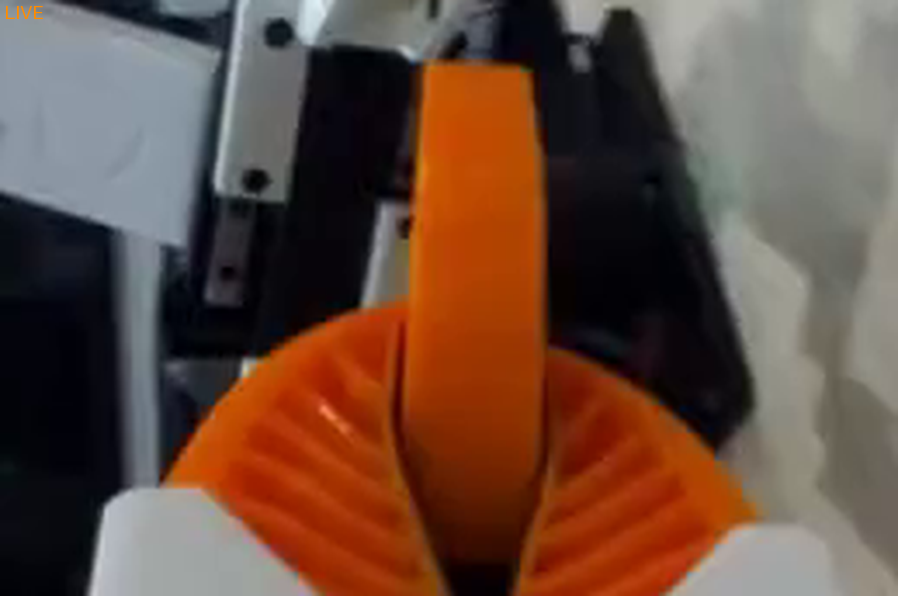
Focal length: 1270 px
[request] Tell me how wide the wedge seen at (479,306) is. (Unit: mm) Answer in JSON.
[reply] {"value_mm": 20}
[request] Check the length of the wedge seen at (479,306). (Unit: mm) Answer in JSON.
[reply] {"value_mm": 74}
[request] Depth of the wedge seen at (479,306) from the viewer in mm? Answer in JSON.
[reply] {"value_mm": 177}
